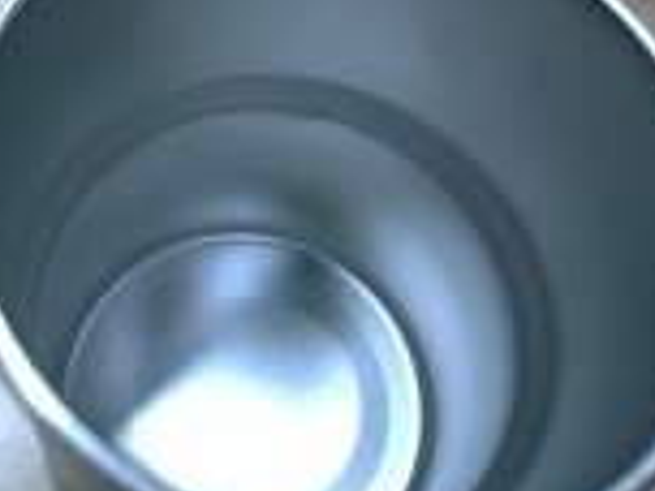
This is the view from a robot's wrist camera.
how far between point (364,226) and the steel cup at (346,226)
(in centimetres)
=> 0.3
how far between point (131,243) and point (295,53)
(in centimetres)
=> 4.0
how far between point (36,226) and point (411,299)
(in centimetres)
=> 5.9
how far between point (562,114) and point (295,221)
(in centimetres)
=> 4.8
Which lies at a shorter distance from the camera: the steel cup at (346,226) or point (562,114)?
=> point (562,114)
Looking at this photo, what's the depth of point (295,53) in centimetres?
=> 12.8
